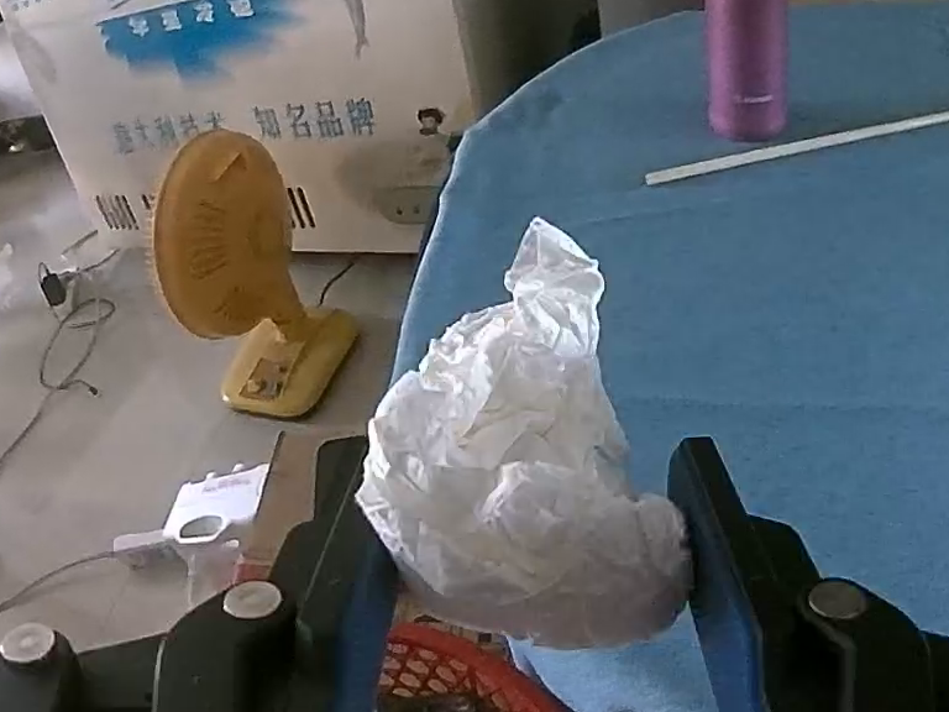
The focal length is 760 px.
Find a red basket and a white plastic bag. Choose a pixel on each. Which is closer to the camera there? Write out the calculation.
Red basket: pixel (425, 660), depth ≈ 34.6 cm
White plastic bag: pixel (494, 482), depth ≈ 9.0 cm
Comparison: 9.0 < 34.6
Answer: white plastic bag
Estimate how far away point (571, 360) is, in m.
0.103
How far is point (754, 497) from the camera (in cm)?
32.3
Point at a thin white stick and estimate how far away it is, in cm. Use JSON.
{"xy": [934, 120], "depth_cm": 56.0}
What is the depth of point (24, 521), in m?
1.087
